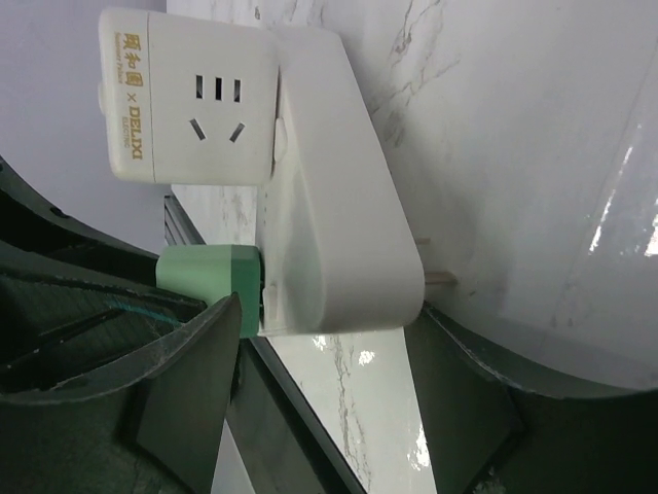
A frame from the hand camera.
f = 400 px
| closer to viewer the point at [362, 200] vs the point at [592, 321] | The point at [592, 321] |
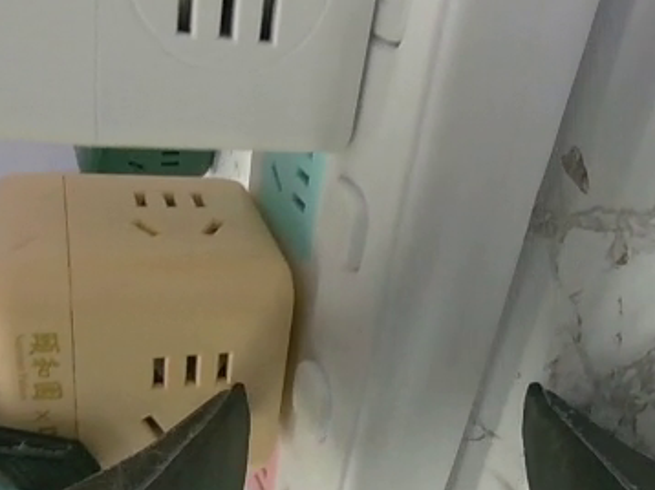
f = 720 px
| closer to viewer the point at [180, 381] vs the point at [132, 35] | The point at [132, 35] |
